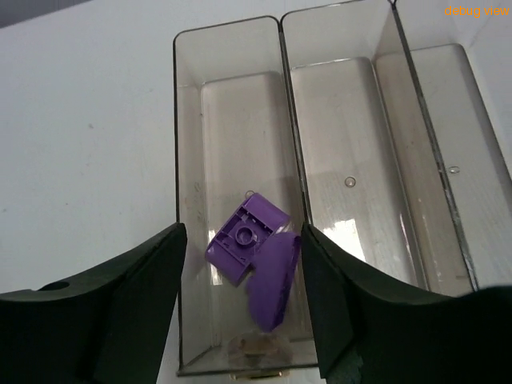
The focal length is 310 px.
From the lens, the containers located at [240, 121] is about 10.7 inches away.
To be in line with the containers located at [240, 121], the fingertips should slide 0.3 inches left.
